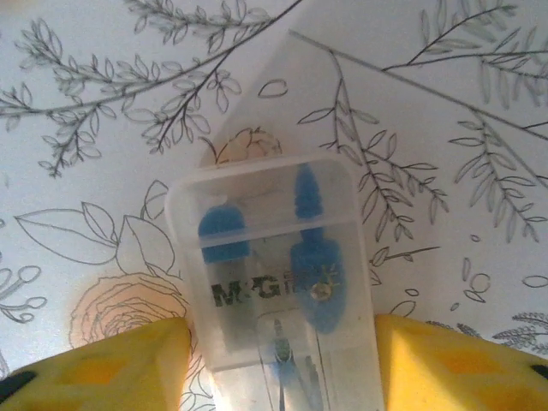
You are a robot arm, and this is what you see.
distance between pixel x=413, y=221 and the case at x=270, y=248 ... 1.6 inches
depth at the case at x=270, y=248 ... 3.1 inches
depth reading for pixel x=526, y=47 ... 3.2 inches
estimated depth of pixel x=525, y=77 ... 3.2 inches
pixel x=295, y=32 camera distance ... 3.1 inches
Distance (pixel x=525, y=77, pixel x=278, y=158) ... 2.5 inches
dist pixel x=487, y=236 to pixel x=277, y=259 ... 2.3 inches
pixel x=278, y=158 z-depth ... 3.3 inches
